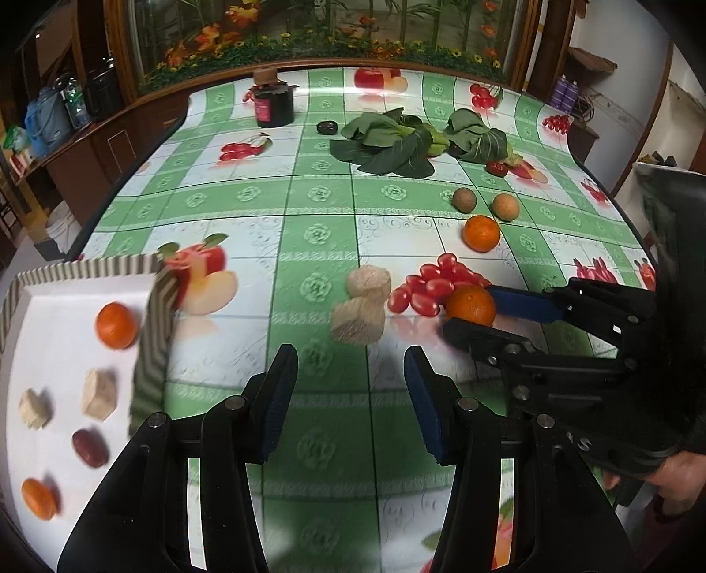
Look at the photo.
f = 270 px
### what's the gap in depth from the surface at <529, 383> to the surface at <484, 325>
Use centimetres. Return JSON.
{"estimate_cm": 6}

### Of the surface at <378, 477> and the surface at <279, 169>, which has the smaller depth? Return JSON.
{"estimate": "surface at <378, 477>"}

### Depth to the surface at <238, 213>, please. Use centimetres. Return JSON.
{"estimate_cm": 22}

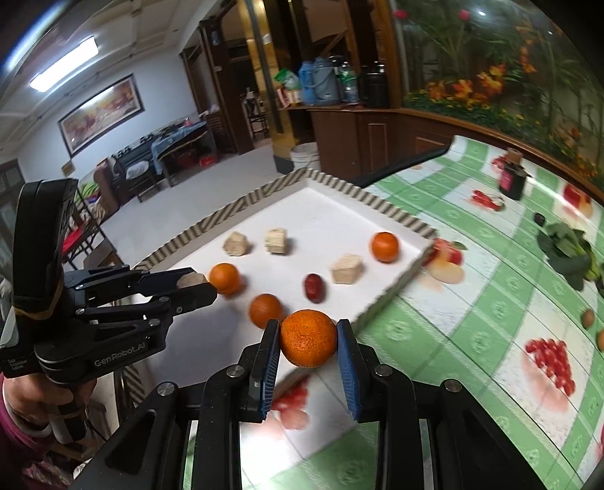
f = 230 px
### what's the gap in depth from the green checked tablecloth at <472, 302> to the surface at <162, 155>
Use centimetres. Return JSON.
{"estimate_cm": 252}

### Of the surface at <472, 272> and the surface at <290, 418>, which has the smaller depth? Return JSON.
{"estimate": "surface at <290, 418>"}

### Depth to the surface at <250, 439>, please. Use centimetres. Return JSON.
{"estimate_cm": 14}

